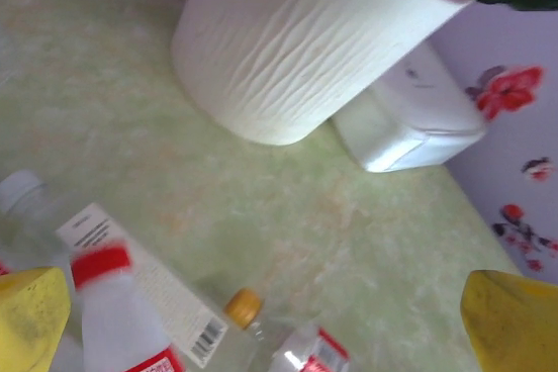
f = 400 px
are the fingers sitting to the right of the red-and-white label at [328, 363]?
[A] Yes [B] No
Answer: [B] No
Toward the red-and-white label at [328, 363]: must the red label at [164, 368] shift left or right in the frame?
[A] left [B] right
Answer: [B] right
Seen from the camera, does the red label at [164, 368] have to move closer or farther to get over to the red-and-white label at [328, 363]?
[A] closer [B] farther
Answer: [B] farther
